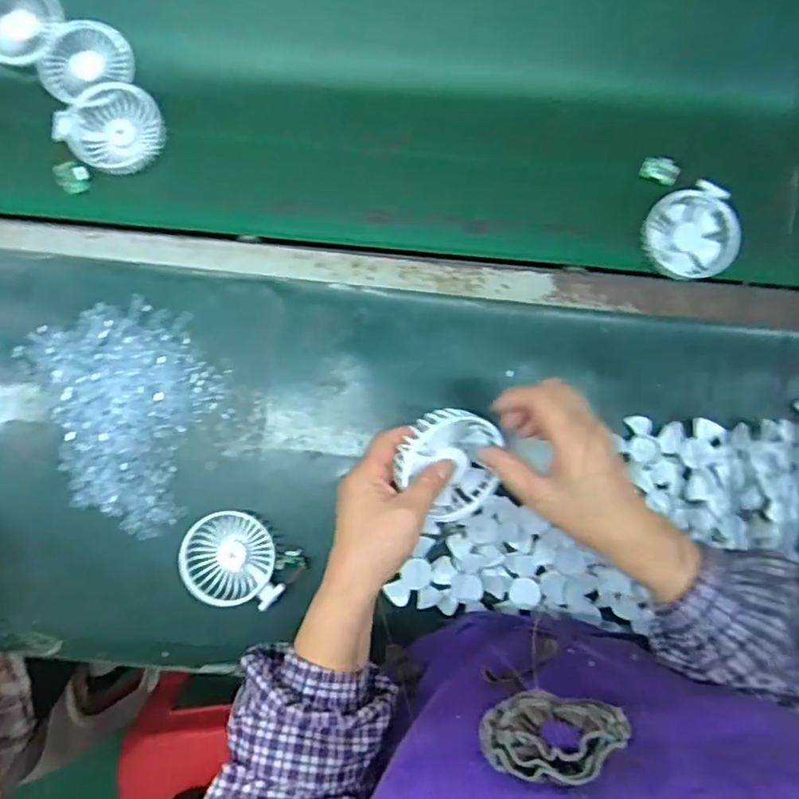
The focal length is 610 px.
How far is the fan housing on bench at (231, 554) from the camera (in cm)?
60.3
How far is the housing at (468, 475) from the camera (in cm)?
48.0
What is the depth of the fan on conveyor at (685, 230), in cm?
63.1
